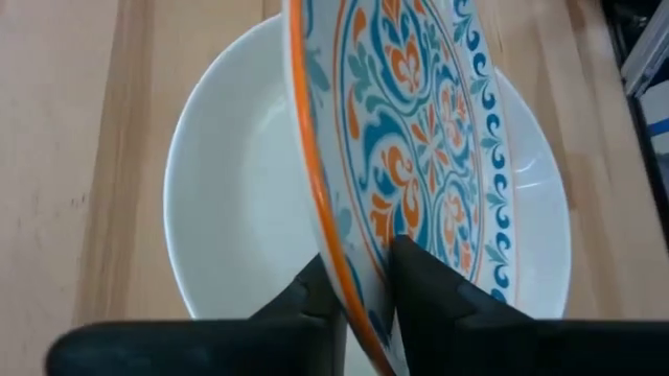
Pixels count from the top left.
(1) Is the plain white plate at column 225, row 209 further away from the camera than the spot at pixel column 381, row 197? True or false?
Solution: true
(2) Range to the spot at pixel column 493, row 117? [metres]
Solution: 0.17 m
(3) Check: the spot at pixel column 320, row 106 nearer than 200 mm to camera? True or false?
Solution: true
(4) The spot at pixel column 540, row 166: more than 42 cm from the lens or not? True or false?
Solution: false
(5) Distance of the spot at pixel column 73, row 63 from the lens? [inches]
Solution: 6 in
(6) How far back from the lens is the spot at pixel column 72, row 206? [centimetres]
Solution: 14 cm
